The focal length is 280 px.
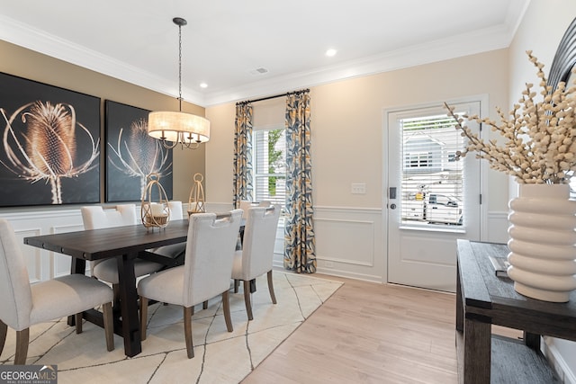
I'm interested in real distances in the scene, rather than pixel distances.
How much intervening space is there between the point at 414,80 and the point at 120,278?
3.57m

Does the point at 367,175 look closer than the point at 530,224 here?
No

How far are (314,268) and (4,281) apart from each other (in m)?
3.10

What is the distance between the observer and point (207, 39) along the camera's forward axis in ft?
10.3

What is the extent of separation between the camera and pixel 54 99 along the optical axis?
313cm

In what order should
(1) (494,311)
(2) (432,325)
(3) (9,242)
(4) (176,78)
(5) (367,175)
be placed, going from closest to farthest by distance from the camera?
(1) (494,311) < (3) (9,242) < (2) (432,325) < (5) (367,175) < (4) (176,78)

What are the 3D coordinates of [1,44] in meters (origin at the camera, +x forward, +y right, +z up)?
(2.80, -2.83, 1.46)

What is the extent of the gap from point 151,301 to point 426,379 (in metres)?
2.31

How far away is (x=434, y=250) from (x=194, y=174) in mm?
3761

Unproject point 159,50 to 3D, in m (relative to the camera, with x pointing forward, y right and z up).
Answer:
(3.40, -1.54, 1.70)

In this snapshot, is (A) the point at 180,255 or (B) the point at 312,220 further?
(B) the point at 312,220

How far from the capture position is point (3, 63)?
9.21 feet

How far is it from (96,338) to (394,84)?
12.9 feet

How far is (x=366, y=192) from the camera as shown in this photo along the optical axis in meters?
3.62

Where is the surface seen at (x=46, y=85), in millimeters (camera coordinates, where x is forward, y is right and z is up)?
(3070, -2618, 1150)

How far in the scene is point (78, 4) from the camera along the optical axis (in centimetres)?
253

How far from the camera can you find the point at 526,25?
2.38 meters

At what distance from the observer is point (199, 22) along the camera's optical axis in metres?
2.82

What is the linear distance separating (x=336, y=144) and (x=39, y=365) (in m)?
3.49

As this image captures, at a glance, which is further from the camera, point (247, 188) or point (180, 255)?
point (247, 188)

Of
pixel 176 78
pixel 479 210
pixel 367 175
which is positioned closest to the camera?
pixel 479 210

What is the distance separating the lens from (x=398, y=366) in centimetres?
189

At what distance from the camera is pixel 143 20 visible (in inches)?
109
